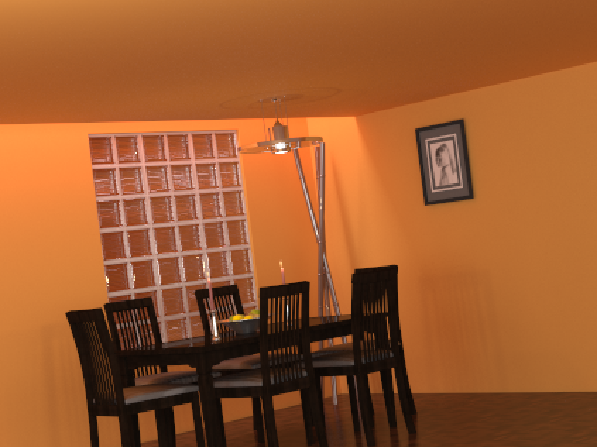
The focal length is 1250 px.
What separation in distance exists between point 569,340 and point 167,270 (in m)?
2.28

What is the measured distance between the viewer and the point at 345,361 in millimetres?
5851

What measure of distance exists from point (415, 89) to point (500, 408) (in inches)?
68.4

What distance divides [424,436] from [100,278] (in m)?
2.04

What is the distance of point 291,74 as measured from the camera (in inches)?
217

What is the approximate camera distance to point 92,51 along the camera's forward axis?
437 centimetres

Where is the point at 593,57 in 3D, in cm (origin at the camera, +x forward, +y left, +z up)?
(623, -148, 83)

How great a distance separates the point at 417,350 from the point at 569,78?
6.30 ft

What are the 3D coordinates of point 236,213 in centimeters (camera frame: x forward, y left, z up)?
(755, 37, 6)

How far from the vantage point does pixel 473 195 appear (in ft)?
23.2

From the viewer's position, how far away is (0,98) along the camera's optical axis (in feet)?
17.0

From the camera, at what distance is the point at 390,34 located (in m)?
4.78

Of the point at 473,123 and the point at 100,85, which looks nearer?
the point at 100,85

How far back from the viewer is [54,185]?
6.67 metres

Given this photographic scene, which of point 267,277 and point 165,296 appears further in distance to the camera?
point 267,277

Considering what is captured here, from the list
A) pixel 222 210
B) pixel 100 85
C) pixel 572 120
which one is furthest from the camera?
pixel 222 210

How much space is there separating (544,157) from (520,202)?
0.30 metres

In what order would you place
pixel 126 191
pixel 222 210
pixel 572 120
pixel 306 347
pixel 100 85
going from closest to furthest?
1. pixel 100 85
2. pixel 306 347
3. pixel 572 120
4. pixel 126 191
5. pixel 222 210

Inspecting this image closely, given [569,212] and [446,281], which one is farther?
[446,281]

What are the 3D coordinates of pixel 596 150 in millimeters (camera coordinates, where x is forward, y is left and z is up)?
(6466, -1548, 381)

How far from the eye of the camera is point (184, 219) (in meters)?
7.26

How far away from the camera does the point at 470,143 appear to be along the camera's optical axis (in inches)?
278

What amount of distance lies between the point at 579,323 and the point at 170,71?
281 cm
